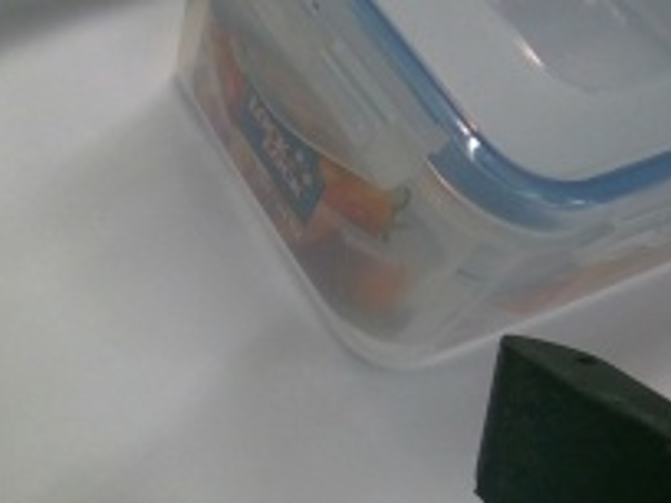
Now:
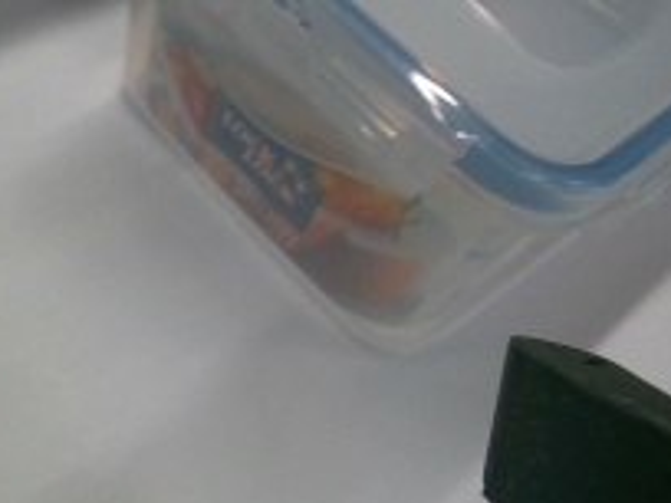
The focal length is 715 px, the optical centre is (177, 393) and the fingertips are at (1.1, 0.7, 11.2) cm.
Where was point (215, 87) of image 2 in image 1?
[244, 71]
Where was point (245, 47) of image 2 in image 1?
[266, 28]
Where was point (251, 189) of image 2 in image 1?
[266, 178]
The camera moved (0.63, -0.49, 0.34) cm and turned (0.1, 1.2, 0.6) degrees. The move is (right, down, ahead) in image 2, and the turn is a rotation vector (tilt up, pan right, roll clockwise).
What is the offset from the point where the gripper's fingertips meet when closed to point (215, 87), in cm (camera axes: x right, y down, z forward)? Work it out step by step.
In image 1: (244, 71)
Lens distortion: small
With the camera's turn undone = (244, 71) rotated by (-0.1, -1.2, -0.6) degrees = (226, 72)
Disparity in y = 72 - 87 = -15 px
Pixels from centre = 72 - 393 = -321 px
Depth = (focal length · move down - pixels from centre · move ahead) / disparity = (715 · (-0.49) - (-321) · 0.34) / (-15) = (-350.35 - (-109.14)) / (-15) = -241.21 / (-15) = 16.1 cm
Right of the camera = (x - centre x) · depth / focal length = (215 - 177) · 16.1 / 715 = 0.9 cm
Down from the camera = (y - centre y) · depth / focal length = (87 - 393) · 16.1 / 715 = -6.9 cm
From the fingertips = (right, down, depth) - fingertips = (0.9, -6.9, 16.1) - (1.1, 0.7, 11.2) = (-0.2, -7.6, 4.9) cm
Would closing now pinch that exact spot? no
